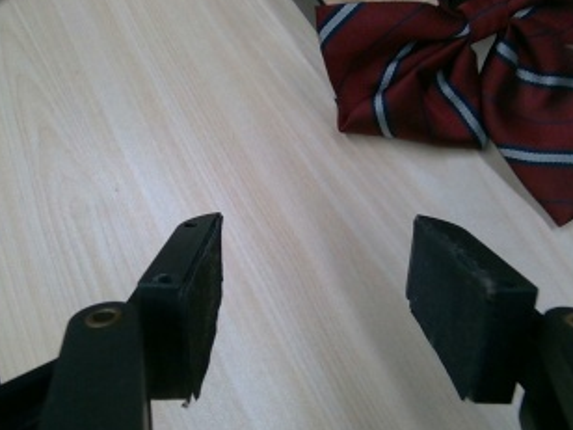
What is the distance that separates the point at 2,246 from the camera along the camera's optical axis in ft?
0.709

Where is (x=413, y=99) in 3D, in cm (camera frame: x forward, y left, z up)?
(17.6, -5.5, 5.0)

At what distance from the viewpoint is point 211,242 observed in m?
0.091

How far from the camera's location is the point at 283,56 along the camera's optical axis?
21.5 centimetres

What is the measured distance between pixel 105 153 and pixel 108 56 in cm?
6.1

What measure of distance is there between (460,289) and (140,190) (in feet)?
0.572

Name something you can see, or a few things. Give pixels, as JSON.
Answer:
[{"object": "striped red bow tie", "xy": [488, 82]}]

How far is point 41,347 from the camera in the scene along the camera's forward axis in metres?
0.199

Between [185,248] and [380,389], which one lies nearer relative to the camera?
[185,248]

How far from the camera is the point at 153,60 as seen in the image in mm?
228

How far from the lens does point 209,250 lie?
89 millimetres

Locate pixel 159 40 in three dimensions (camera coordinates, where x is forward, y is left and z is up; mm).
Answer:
(231, 74, 101)

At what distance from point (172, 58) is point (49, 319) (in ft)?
0.506

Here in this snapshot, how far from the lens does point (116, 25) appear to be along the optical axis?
0.782ft

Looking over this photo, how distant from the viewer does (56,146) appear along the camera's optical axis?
0.225 m

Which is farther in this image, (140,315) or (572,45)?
(572,45)

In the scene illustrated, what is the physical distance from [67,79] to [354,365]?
0.223 m

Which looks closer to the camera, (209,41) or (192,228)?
(192,228)
